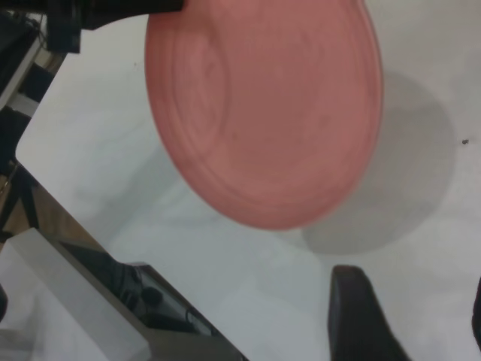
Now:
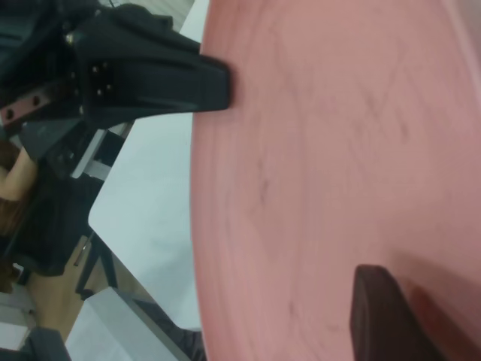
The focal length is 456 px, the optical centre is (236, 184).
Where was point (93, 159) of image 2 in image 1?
[17, 91]
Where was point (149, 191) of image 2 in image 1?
[85, 126]
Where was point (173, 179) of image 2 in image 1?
[113, 114]
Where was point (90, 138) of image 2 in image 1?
[15, 68]
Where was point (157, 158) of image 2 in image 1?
[95, 92]
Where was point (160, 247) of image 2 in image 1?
[98, 183]
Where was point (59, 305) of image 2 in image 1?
out of view
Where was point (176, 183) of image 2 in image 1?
[116, 119]
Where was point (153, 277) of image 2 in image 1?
[90, 213]
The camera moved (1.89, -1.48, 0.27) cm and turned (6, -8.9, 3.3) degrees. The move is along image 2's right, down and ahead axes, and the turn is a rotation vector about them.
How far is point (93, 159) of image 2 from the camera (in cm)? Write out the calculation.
In image 1: (17, 91)
Lens distortion: small
With the camera's turn undone = (17, 91) rotated by (-6, 8.9, -3.3) degrees = (98, 154)
Disparity in x = 98 - 93 = 5 px, too small to triangulate
Estimated depth: about 140.9 cm
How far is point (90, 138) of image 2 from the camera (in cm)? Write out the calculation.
In image 1: (15, 68)
Lens distortion: small
With the camera's turn undone = (15, 68) rotated by (-6, 8.9, -3.3) degrees = (96, 133)
Disparity in x = 96 - 90 = 6 px, too small to triangulate
Estimated depth: about 132.1 cm
